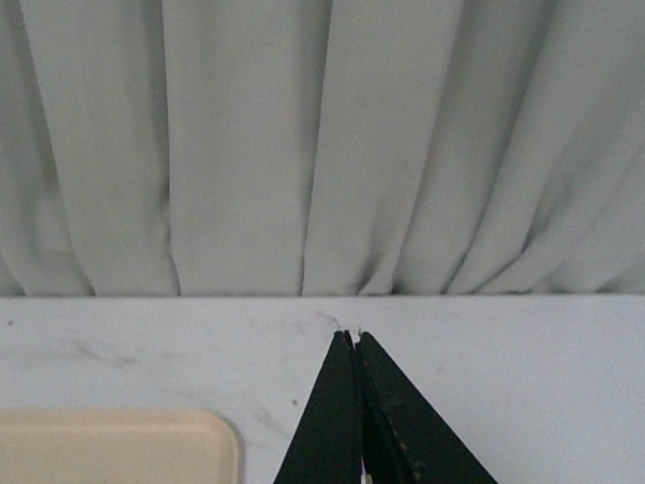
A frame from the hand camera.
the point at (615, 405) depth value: 413 millimeters
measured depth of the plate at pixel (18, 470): 345 millimeters
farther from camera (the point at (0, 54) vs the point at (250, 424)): the point at (250, 424)
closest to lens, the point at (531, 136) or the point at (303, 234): the point at (531, 136)
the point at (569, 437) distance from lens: 390 millimeters
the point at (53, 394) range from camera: 394 millimeters
